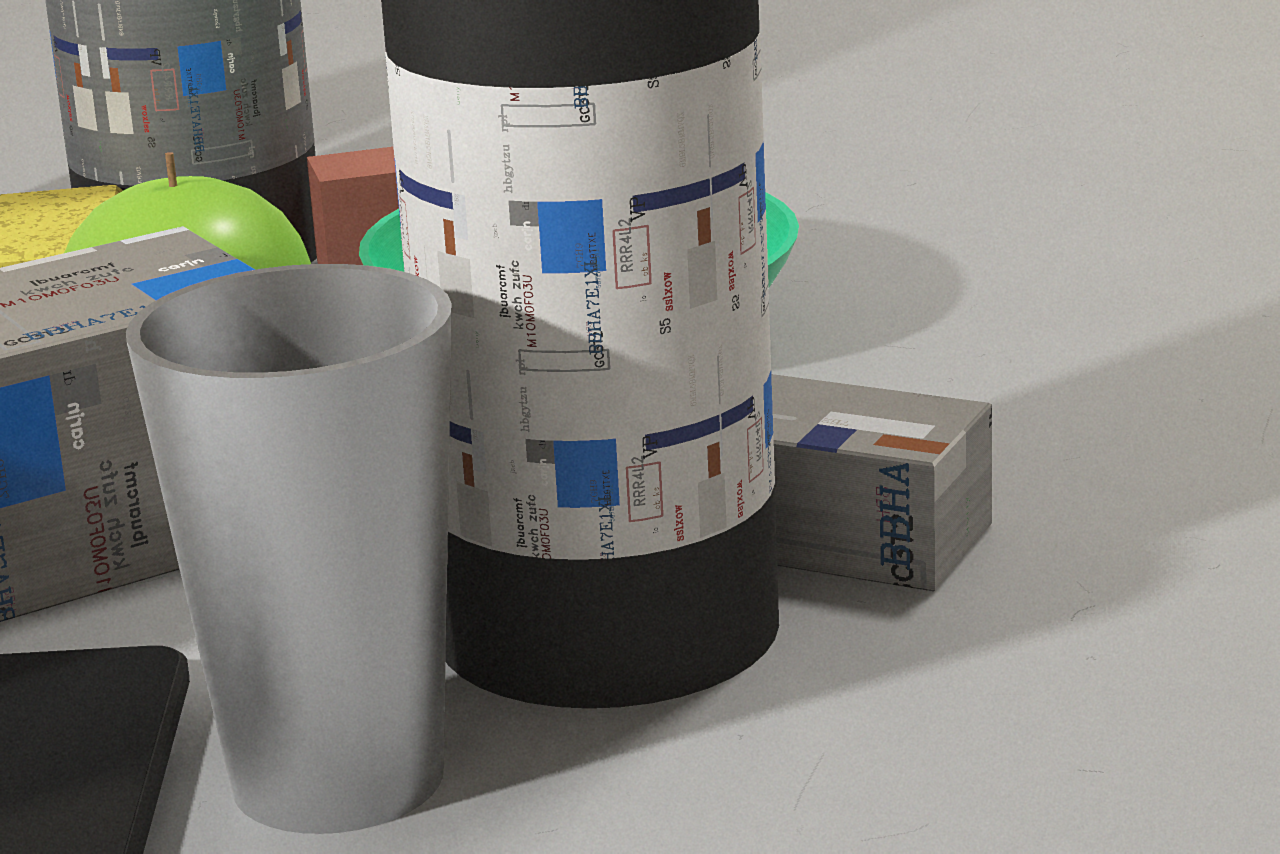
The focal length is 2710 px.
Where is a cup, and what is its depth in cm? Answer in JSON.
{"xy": [310, 527], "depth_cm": 57.3}
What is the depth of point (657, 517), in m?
0.640
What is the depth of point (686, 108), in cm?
60.8
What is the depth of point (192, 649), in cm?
69.7
